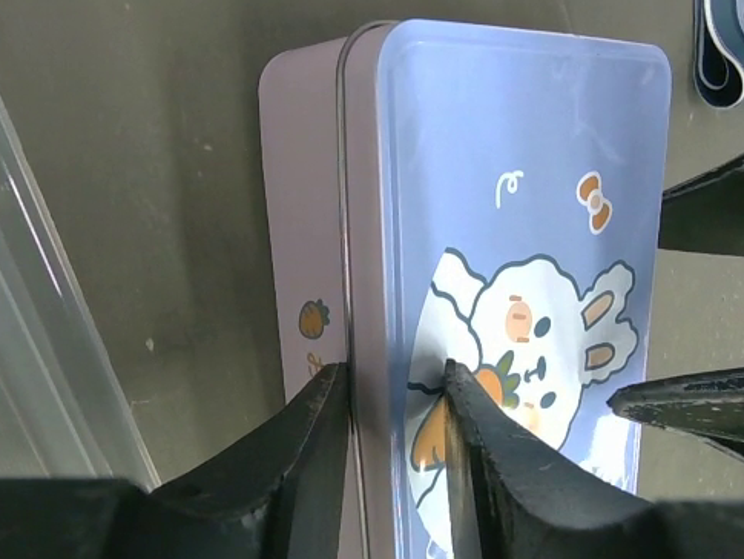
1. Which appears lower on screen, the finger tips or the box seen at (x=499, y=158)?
The finger tips.
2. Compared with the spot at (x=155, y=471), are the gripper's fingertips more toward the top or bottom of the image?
Top.
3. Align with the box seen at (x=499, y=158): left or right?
right
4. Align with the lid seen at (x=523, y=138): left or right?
right
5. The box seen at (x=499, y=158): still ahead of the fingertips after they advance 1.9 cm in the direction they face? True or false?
True.
